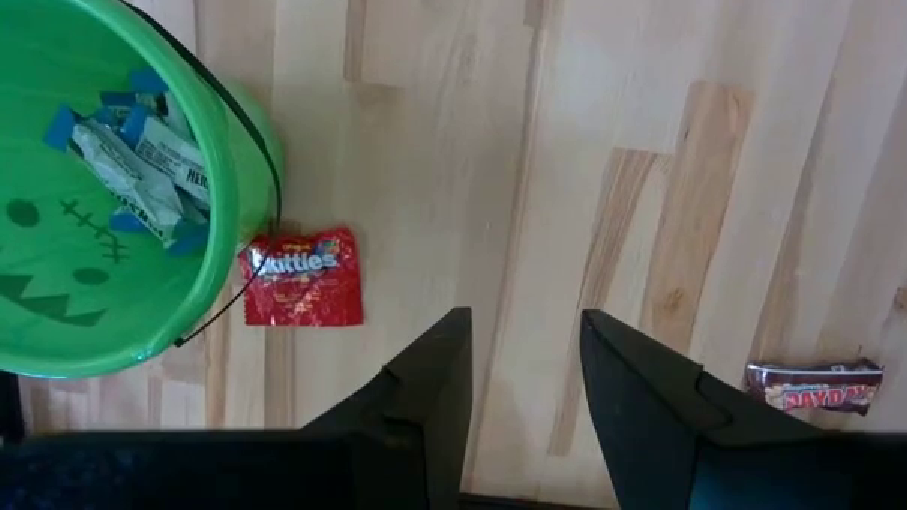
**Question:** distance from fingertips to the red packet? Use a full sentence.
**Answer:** Measured at the fingertips, my distance to the red packet is 259 millimeters.

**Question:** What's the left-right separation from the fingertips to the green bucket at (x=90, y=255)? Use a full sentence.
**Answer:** The side-to-side move that centers the gripper on the green bucket is 236 millimeters to the left.

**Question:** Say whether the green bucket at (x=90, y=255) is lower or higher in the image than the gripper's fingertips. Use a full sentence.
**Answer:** In the image, the green bucket at (x=90, y=255) appears higher than the gripper's fingertips.

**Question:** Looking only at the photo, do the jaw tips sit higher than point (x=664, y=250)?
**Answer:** No.

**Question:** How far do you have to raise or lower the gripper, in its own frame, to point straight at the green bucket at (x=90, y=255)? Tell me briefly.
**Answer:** It's 44 millimeters down in the gripper's frame.

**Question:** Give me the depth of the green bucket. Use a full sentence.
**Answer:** Along the camera's viewing axis, the green bucket is 275 millimeters out.

